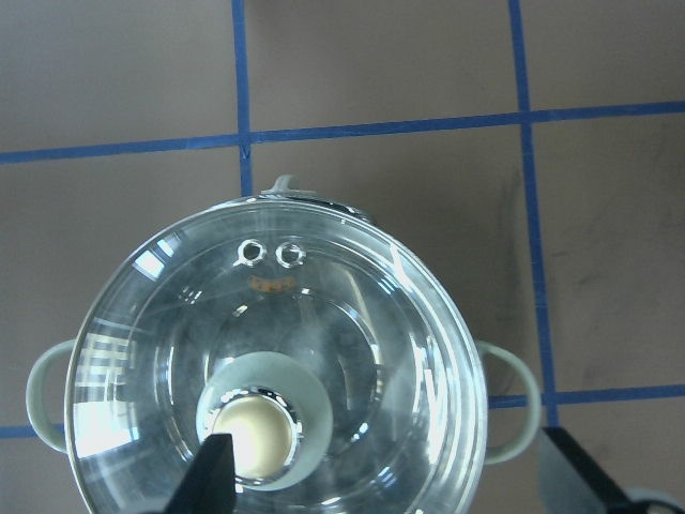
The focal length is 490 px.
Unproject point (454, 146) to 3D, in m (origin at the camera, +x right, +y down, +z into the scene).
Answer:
(0.092, -0.094, 0.434)

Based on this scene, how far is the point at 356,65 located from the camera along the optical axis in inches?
17.28

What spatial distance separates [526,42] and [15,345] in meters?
0.53

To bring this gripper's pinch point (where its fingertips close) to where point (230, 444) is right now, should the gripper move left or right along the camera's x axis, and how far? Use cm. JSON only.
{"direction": "left", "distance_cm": 4.4}

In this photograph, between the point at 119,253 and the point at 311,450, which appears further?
the point at 119,253

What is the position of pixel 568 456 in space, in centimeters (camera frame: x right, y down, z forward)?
(5.6, 5.1, 12.5)

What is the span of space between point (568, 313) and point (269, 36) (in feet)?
1.17

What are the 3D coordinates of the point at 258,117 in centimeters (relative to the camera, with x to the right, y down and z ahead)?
(-8.0, -12.1, 43.8)

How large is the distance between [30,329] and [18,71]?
0.23 m

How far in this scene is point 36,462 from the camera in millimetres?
429

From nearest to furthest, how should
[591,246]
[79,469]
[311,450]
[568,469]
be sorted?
[568,469]
[311,450]
[79,469]
[591,246]

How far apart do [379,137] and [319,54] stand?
9.2cm

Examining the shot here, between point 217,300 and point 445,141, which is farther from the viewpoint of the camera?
point 445,141

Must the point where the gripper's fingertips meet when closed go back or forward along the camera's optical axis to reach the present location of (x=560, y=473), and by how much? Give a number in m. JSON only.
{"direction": "back", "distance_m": 0.031}

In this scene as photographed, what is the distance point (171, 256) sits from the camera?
30.3cm

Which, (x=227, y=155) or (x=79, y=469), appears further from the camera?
(x=227, y=155)

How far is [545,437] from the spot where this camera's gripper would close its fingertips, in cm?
5.0

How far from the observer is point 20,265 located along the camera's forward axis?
43.7 cm

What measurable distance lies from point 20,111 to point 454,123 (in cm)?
38.9

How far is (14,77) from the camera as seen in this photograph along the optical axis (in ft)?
1.46

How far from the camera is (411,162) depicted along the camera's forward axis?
0.43 meters

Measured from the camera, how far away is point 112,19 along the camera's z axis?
0.45 meters

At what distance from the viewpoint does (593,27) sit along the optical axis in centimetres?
43.6

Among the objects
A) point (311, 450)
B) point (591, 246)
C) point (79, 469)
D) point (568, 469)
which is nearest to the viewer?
point (568, 469)

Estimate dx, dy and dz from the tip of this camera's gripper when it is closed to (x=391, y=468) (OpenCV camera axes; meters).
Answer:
(0.016, 0.074, 0.150)

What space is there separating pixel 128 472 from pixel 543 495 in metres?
0.26

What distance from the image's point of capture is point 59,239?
1.435 ft
